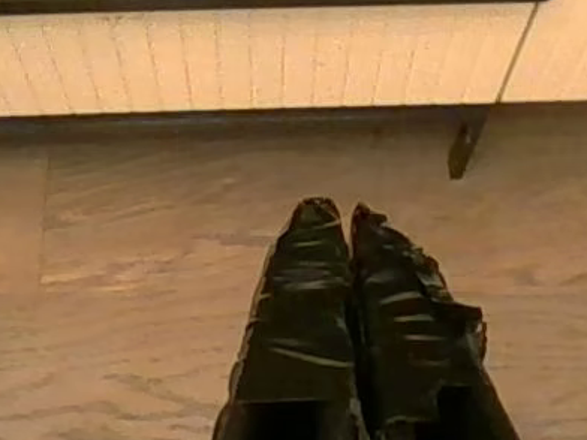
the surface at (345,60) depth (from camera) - 64.1 centimetres
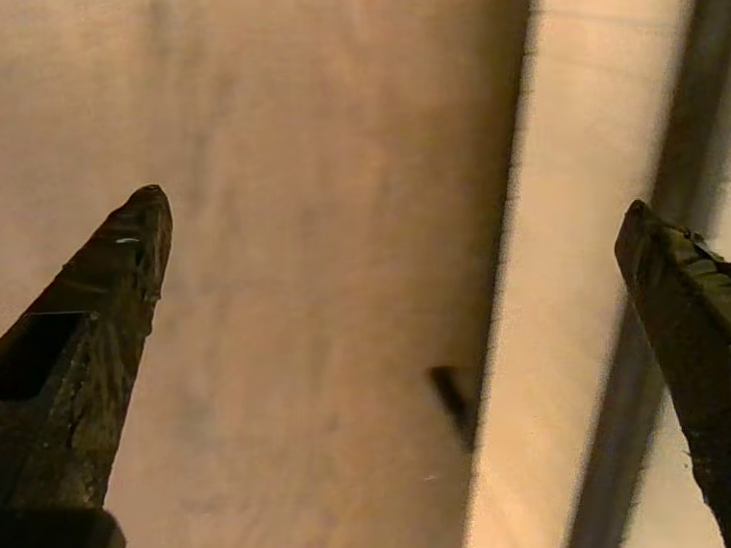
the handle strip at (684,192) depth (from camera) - 22.0 centimetres
